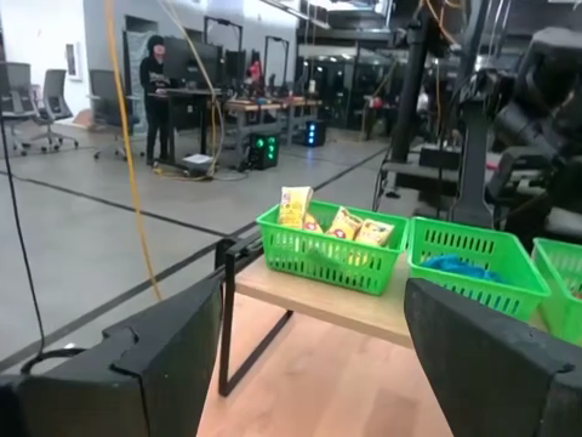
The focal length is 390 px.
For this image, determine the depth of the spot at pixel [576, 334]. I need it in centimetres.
approx. 32.2 centimetres
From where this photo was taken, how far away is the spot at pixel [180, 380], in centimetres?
approx. 7.3 centimetres
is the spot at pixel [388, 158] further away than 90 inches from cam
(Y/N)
N
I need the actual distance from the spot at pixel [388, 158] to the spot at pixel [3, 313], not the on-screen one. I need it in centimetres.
approx. 192.5 centimetres
